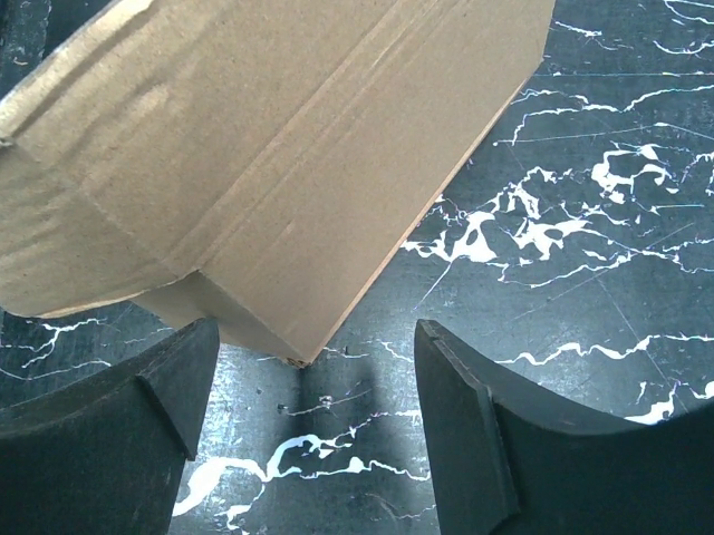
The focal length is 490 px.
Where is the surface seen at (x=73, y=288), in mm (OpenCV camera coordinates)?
(-68, 5, 112)

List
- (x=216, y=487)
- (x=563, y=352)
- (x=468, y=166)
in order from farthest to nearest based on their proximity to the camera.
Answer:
(x=468, y=166), (x=563, y=352), (x=216, y=487)

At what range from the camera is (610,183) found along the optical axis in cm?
26.4

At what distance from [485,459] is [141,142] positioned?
0.284ft

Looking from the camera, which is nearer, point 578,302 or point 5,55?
point 578,302

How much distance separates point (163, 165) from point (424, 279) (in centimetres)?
16.8

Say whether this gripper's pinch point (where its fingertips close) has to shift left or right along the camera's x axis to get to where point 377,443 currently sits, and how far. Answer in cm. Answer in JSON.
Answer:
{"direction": "right", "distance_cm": 2.3}

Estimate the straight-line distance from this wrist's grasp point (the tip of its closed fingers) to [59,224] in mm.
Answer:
76

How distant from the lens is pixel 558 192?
0.262 metres

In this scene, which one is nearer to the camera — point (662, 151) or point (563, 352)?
point (563, 352)

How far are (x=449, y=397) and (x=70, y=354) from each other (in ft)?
0.677

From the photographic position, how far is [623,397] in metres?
0.236

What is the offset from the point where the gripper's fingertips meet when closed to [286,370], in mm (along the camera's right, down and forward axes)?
(-21, 31, 85)

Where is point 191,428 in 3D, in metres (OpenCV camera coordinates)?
(-0.042, 0.041, 0.119)

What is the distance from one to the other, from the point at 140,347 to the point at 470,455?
193 millimetres

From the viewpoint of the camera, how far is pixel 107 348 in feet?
0.766

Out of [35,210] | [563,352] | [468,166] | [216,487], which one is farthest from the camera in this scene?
[468,166]

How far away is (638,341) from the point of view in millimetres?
243

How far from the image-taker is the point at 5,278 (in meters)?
0.108

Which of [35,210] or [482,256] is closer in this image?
[35,210]

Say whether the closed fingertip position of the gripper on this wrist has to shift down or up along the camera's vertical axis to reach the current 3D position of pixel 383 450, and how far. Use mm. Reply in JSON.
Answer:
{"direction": "down", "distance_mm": 67}

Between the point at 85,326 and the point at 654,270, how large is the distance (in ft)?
0.954

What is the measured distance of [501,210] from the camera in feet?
0.848

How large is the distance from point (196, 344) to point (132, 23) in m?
0.076

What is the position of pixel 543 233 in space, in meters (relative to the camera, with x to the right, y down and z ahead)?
(0.097, -0.018, 0.256)

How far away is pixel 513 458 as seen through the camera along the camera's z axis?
69 mm

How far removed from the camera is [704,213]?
0.262 metres
